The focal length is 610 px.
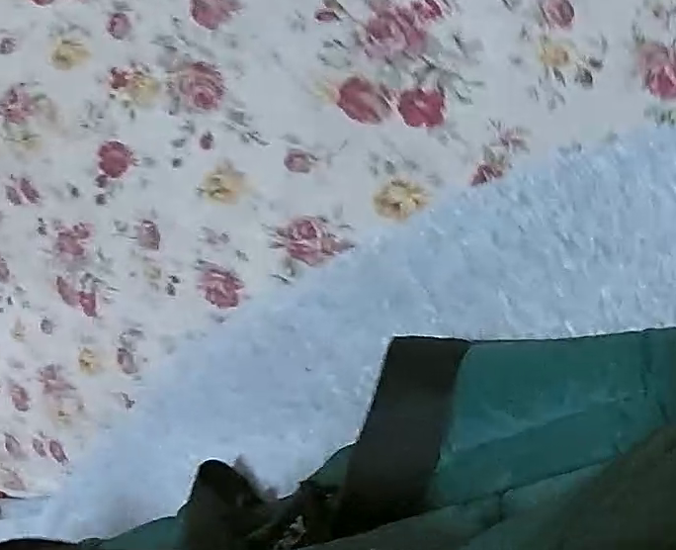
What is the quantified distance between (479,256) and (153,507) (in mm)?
256

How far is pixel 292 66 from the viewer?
1.007 feet

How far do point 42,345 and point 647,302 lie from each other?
0.425 metres

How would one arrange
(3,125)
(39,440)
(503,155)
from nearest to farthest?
(503,155) → (3,125) → (39,440)

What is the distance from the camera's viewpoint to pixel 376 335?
0.277m

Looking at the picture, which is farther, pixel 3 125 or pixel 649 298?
pixel 3 125

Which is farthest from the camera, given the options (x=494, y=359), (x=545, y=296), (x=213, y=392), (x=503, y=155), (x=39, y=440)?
(x=39, y=440)

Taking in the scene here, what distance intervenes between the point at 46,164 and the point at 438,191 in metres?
0.270

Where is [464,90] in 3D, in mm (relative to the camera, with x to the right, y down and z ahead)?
(56, -89, 277)

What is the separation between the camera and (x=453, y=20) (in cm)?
27.5

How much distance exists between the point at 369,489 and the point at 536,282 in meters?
0.109

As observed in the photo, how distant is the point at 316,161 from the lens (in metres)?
0.314

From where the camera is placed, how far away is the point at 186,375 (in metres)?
0.349

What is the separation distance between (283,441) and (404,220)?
0.415 ft

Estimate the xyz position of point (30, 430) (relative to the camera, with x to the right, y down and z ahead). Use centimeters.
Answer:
(-27.3, 11.7, 47.3)

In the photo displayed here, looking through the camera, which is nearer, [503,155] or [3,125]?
[503,155]

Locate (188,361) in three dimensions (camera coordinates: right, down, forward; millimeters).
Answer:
(-89, 48, 351)

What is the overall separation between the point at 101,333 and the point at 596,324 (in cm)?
32.2

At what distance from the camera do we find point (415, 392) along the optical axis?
21.4 centimetres

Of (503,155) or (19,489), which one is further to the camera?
(19,489)

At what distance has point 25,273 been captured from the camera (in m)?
0.438

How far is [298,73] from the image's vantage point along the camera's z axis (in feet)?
1.004

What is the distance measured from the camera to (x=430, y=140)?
287 mm
